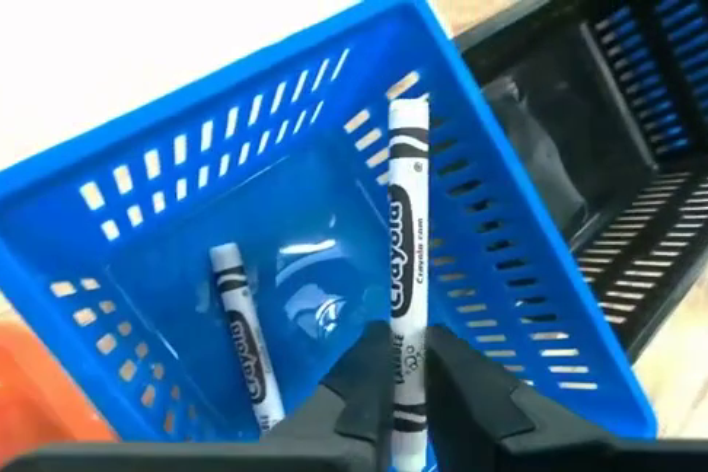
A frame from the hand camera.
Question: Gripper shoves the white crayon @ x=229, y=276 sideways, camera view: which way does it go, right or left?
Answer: left

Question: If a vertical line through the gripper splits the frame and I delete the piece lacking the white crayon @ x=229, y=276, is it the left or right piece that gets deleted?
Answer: right

